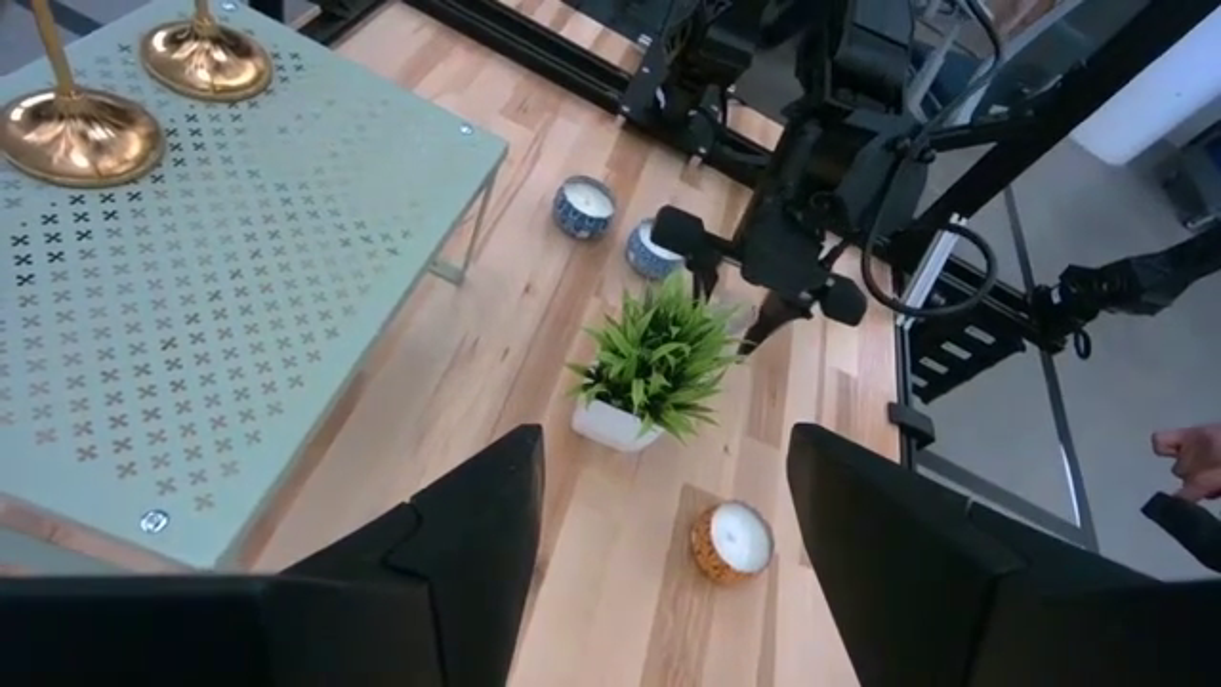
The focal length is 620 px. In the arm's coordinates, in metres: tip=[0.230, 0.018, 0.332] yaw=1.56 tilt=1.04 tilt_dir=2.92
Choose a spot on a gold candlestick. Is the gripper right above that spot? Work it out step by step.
Gold candlestick: pixel (82, 140)
Where the gripper would land: (485, 668)
Gap right in the picture ≈ -0.233 m
Gap up in the picture ≈ 0.215 m
Picture right, in the arm's axes = (cos(yaw), sin(yaw)) = (cos(1.56), sin(1.56)) = (0.011, 1.000)
Picture up, in the arm's axes = (-sin(yaw), cos(yaw)) = (-1.000, 0.011)
Move = gap right × picture right + gap up × picture up = -0.233 × (0.011, 1.000) + 0.215 × (-1.000, 0.011) = (-0.218, -0.231) m
Target = tip + move = (0.230, 0.018) + (-0.218, -0.231) = (0.012, -0.213) m
Length of the move = √((-0.218)² + (-0.231)²) = 0.318 m
Lined up (within 0.02 m)? 0.318 ≥ 0.02, so no
